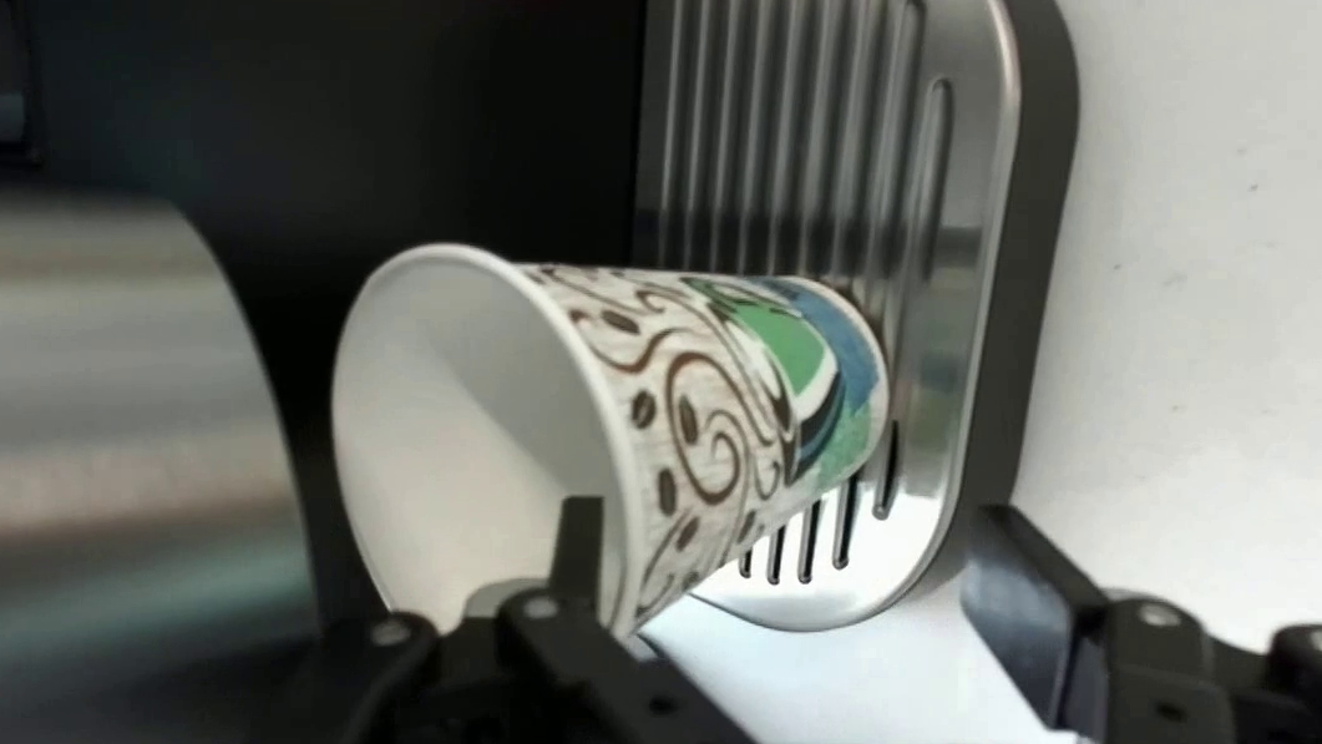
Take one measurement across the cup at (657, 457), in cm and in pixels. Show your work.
True span ≈ 12.2 cm
Edges: (334, 427), (848, 476)
Span in the image = √((848 − 334)² + (476 − 427)²) = 516 px
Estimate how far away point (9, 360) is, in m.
0.10
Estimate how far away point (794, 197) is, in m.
0.25
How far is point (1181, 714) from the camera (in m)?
0.09
